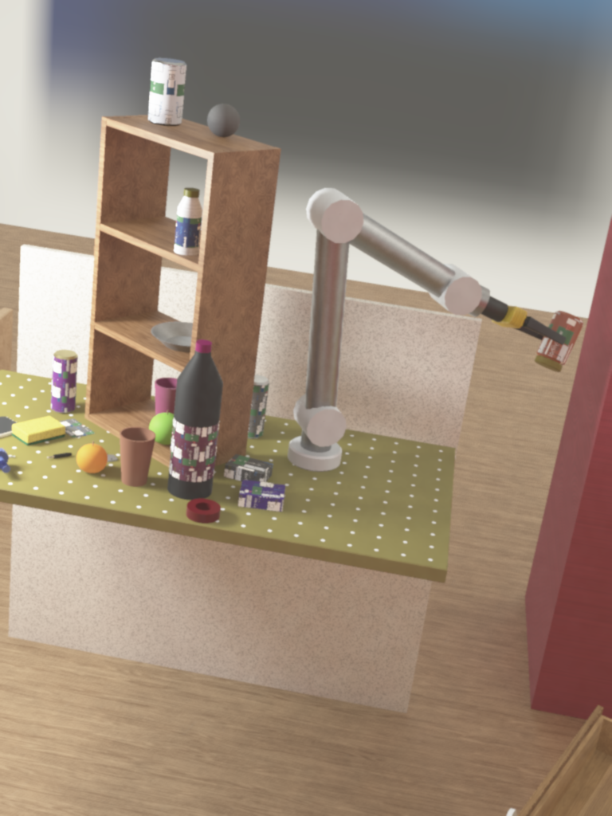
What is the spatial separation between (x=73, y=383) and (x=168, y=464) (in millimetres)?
324

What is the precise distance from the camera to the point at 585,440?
3.061 meters

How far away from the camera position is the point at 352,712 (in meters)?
3.103

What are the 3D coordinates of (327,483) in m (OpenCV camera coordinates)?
(0.045, 0.155, 2.438)

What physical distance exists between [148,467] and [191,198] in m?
0.527

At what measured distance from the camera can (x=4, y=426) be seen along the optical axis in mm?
2476

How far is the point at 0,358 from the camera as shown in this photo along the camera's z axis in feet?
13.098

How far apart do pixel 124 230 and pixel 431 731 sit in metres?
1.547

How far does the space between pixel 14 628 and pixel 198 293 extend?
1396mm

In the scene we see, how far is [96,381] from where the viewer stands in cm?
255.3

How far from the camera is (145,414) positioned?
102.72 inches

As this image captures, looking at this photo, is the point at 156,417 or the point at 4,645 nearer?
the point at 156,417

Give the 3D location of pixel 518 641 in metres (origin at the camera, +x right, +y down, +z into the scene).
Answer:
(0.633, 0.697, 3.518)

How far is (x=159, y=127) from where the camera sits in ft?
7.583

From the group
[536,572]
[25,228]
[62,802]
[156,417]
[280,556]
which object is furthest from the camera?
[25,228]

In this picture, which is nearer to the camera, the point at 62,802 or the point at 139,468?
the point at 139,468

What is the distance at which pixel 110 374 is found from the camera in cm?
257.7
